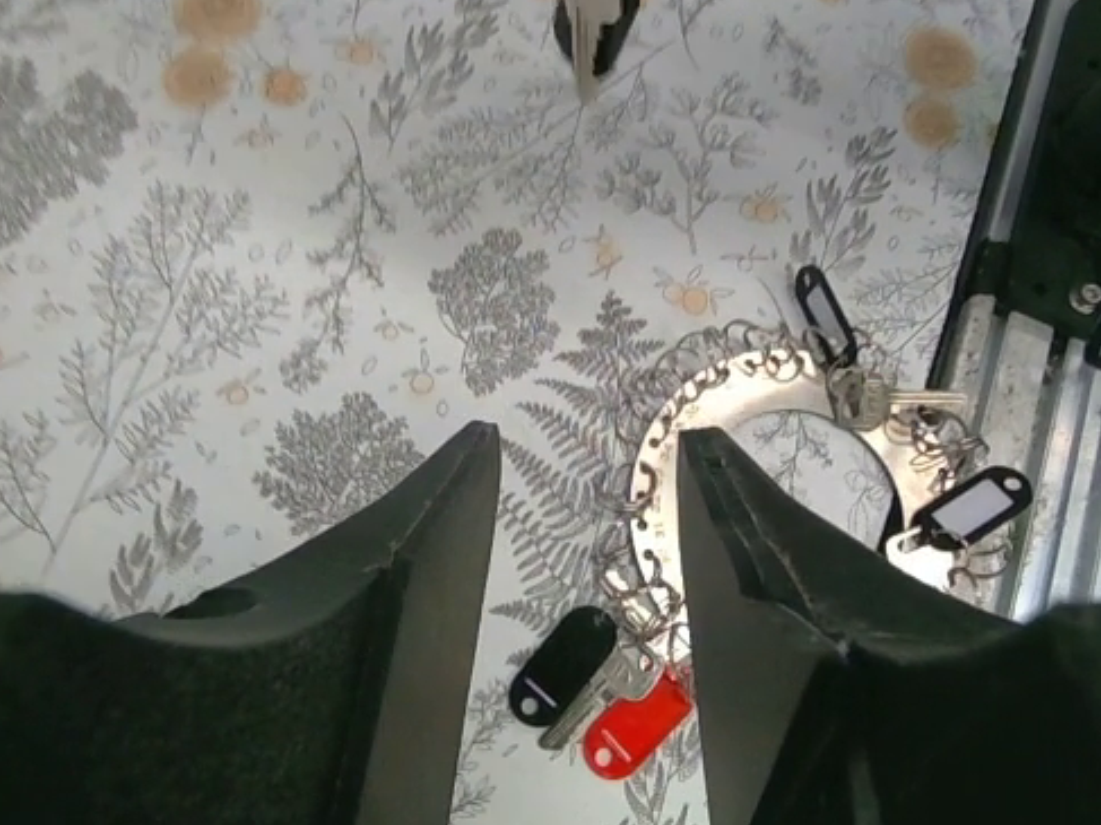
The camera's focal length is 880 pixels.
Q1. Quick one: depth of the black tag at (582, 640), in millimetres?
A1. About 328 millimetres.

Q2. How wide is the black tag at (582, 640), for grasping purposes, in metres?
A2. Something like 0.021 metres.

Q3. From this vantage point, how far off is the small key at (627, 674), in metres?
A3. Its depth is about 0.325 metres.

